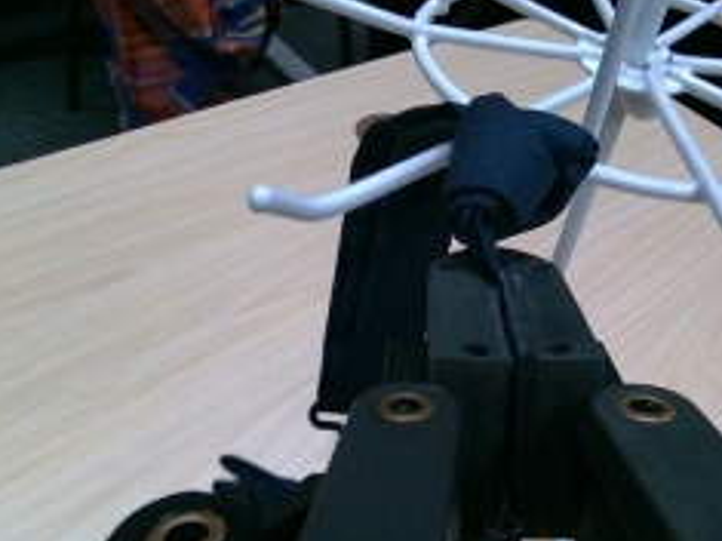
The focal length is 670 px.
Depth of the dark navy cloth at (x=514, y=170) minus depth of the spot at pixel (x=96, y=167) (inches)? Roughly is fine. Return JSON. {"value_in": -13}
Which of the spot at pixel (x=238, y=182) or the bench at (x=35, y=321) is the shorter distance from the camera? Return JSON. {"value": "bench at (x=35, y=321)"}
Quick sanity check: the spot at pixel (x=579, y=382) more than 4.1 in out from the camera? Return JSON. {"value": false}
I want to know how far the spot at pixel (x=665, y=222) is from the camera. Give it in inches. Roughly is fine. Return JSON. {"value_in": 17}
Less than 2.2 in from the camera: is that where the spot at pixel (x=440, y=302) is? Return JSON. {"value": false}
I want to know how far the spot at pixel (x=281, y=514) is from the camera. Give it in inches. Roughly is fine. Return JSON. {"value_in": 3}
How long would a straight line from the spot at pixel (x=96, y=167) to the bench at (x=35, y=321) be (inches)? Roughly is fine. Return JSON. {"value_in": 5}
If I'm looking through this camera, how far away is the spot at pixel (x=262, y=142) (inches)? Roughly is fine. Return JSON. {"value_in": 18}
